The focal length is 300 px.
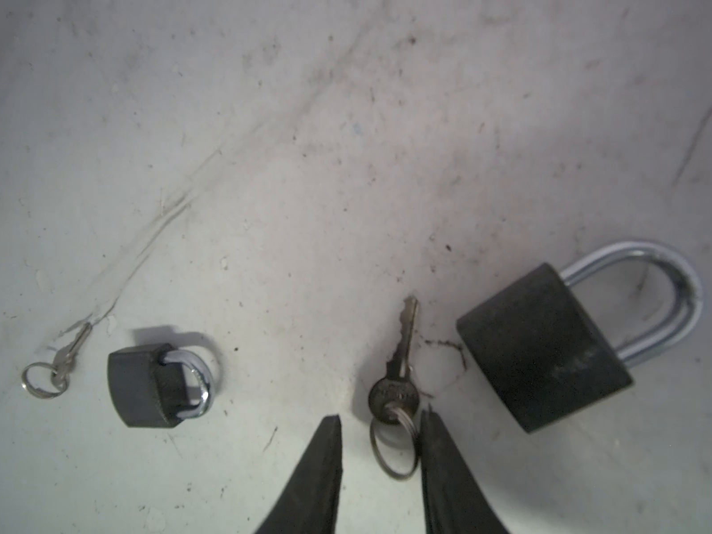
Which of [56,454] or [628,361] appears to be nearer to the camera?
[628,361]

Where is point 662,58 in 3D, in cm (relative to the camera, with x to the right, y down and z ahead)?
(7.1, -4.5, 6.3)

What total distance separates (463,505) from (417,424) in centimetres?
3.6

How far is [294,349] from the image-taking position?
0.11 metres

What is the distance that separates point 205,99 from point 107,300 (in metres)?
0.10

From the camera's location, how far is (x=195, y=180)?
0.12 m

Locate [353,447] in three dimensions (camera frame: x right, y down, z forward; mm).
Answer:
(0, 60, 109)

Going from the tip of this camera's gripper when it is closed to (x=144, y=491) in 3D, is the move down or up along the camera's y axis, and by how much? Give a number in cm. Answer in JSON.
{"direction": "down", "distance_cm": 5.6}

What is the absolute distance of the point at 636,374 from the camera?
7.3 centimetres

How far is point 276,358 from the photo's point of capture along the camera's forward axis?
117mm

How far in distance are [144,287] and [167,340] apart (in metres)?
0.02

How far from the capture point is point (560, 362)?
69 mm

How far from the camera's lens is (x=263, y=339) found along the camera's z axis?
4.65 inches

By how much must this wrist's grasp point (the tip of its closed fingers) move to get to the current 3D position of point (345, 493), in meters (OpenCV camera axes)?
(-0.009, 0.030, 0.018)

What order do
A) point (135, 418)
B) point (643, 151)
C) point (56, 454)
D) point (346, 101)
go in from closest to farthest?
point (643, 151) → point (346, 101) → point (135, 418) → point (56, 454)

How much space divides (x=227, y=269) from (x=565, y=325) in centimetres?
11.3

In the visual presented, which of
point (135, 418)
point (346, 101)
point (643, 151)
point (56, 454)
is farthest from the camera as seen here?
point (56, 454)

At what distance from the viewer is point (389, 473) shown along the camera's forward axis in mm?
104

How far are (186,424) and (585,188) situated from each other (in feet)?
0.56

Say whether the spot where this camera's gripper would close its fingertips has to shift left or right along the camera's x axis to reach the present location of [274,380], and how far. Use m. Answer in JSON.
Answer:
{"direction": "left", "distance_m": 0.037}

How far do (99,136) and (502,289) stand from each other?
17.1 centimetres

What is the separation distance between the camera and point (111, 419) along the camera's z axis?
6.37 inches

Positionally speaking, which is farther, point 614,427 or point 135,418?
point 135,418

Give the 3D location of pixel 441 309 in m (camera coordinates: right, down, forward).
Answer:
(0.026, 0.012, 0.090)

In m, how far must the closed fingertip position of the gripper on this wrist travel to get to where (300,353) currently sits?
0.04

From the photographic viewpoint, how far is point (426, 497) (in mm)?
91

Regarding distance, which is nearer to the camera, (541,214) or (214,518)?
(541,214)
